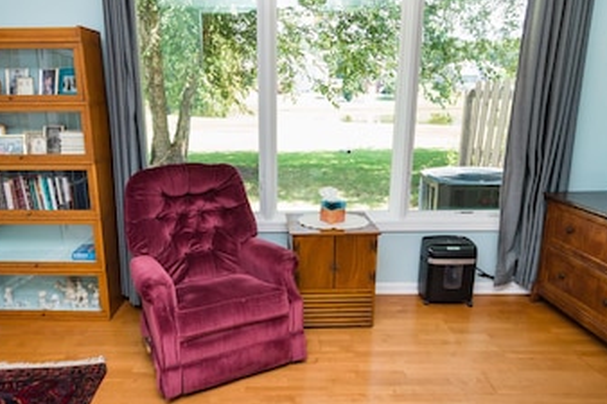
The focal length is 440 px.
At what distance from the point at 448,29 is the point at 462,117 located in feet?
1.89

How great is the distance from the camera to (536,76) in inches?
110

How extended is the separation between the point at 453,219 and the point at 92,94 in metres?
2.50

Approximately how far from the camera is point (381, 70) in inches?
117

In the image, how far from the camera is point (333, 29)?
2.86 meters

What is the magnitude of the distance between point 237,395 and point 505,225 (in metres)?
2.05

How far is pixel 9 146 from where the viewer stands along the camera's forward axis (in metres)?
2.46

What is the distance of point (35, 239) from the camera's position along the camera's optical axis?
283 centimetres

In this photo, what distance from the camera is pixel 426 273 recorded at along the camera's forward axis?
3.02m

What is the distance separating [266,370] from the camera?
224 cm

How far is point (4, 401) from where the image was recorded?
192cm

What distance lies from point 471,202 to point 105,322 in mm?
2608

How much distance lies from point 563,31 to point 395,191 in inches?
52.5

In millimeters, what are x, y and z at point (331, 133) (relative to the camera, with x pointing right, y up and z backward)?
(170, 466, -3033)

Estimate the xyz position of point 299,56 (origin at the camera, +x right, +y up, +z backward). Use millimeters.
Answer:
(-46, 946, -2868)

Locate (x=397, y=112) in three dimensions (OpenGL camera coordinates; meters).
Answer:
(0.61, 0.60, -3.02)

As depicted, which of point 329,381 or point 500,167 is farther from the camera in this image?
point 500,167

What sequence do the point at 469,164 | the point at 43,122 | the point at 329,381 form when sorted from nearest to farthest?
the point at 329,381
the point at 43,122
the point at 469,164

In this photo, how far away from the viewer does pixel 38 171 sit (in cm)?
257

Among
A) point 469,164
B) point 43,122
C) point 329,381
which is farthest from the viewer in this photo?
point 469,164

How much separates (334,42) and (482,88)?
1.02 m

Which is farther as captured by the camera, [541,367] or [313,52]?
[313,52]
